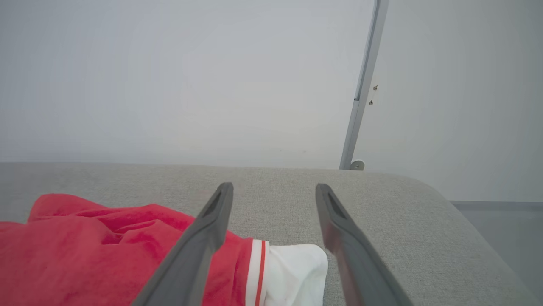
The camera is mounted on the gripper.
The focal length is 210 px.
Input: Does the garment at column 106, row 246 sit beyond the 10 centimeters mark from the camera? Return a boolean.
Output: True
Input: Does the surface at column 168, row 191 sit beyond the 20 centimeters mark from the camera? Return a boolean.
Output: True
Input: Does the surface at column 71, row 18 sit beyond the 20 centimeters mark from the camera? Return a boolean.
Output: True
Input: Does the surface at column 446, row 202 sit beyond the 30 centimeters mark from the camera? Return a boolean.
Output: True
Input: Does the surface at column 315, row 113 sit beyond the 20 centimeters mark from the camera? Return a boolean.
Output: True
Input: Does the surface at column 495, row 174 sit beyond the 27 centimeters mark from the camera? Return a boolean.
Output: True
